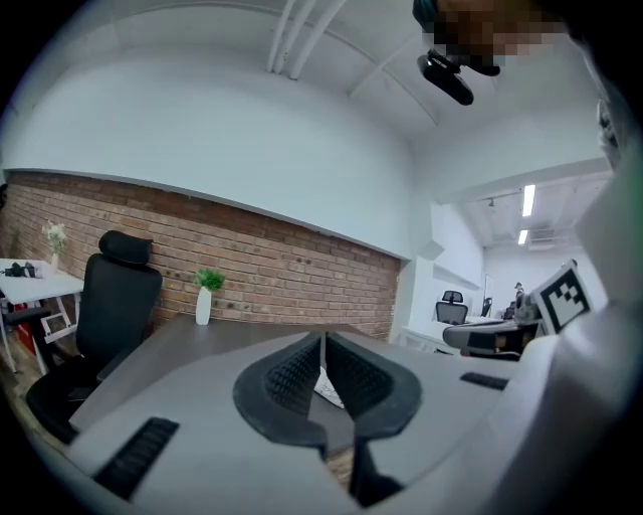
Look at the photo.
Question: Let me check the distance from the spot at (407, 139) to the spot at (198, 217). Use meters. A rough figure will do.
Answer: Around 2.67 m.

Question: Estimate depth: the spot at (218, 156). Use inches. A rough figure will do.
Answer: 27 in from the camera.

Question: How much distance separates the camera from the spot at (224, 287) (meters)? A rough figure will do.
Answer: Its depth is about 0.81 m.

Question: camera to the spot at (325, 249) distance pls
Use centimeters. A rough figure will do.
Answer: The depth is 114 cm.

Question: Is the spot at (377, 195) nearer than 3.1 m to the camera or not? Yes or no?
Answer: yes

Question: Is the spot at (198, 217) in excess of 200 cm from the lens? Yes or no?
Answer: no

